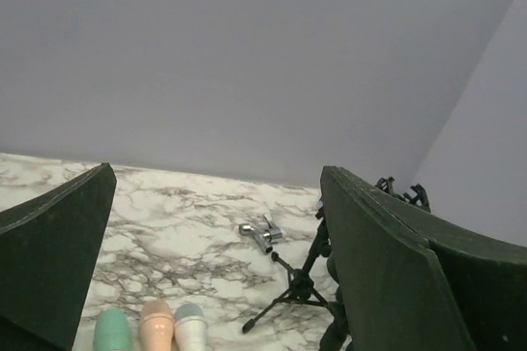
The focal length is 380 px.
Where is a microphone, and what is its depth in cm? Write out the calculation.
Location: (190, 317)
Edge pixels: (175, 330), (206, 328)
Size in the image = √((206 - 175)² + (330 - 328)²) = 31 px
Actual size ≈ 4.2 cm
Depth = focal length · actual size / size in the image = 380 · 4.2 / 31 = 51.5 cm
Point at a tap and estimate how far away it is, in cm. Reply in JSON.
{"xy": [269, 235], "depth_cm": 78.5}
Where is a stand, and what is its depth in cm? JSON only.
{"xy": [299, 292], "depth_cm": 61.9}
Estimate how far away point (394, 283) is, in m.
0.085
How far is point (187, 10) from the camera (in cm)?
76.9
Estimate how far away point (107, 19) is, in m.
0.741
